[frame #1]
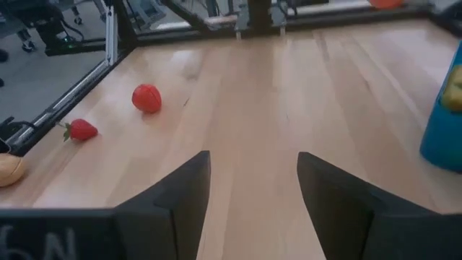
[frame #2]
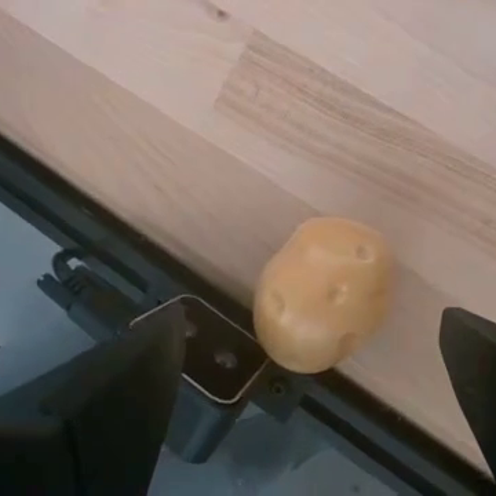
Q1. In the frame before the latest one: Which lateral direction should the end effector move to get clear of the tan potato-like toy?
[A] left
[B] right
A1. B

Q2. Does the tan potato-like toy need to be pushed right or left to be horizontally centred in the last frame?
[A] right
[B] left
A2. B

